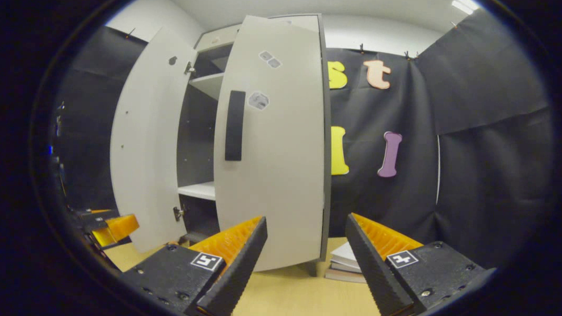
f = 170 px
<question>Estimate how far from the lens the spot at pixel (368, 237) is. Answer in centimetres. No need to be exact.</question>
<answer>10 cm</answer>
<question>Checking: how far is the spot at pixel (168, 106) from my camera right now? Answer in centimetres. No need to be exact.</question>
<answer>42 cm</answer>
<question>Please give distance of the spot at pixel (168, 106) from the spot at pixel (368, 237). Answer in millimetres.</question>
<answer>583 mm</answer>
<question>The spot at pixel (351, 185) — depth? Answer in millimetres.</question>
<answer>845 mm</answer>
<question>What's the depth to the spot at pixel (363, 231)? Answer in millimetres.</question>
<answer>105 mm</answer>
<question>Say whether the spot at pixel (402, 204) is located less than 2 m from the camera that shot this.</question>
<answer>yes</answer>
